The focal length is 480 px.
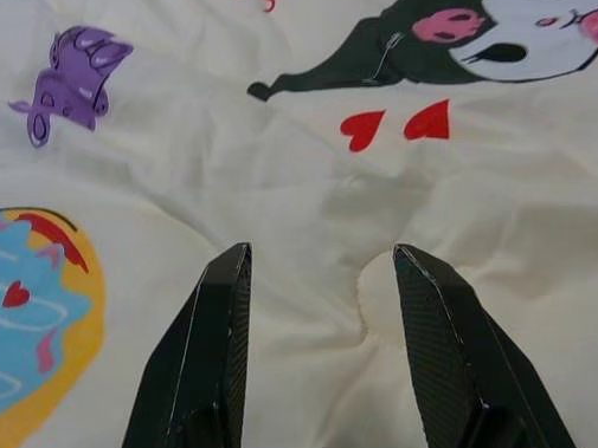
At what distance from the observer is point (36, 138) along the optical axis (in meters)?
0.266

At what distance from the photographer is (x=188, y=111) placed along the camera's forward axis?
0.251m

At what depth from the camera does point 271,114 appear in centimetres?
23.8

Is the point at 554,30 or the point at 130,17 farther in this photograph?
the point at 130,17

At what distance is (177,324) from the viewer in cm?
8.1

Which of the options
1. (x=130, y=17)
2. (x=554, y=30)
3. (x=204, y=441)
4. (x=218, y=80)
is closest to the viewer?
(x=204, y=441)

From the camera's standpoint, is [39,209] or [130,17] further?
[130,17]

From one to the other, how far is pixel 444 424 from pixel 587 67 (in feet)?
0.677

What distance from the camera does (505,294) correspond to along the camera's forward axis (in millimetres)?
153

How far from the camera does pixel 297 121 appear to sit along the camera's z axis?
231 mm

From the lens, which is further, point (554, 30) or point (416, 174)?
point (554, 30)

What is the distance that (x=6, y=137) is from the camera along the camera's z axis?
278 millimetres

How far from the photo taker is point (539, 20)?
241 millimetres

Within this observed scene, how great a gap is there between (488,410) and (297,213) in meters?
0.127

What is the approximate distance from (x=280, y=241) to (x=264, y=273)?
0.56 inches

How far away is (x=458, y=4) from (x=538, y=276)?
19.1cm

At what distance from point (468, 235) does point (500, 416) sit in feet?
0.360

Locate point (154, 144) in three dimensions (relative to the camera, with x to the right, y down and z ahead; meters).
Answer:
(-0.071, -0.039, 0.232)

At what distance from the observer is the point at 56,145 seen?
0.249 metres

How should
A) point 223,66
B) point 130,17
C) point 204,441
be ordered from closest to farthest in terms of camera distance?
point 204,441 < point 223,66 < point 130,17

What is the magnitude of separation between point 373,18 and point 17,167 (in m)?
0.224

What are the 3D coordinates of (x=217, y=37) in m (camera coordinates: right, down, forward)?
(-0.061, -0.139, 0.348)

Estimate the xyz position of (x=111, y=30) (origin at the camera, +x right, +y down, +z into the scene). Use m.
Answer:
(-0.142, -0.148, 0.353)
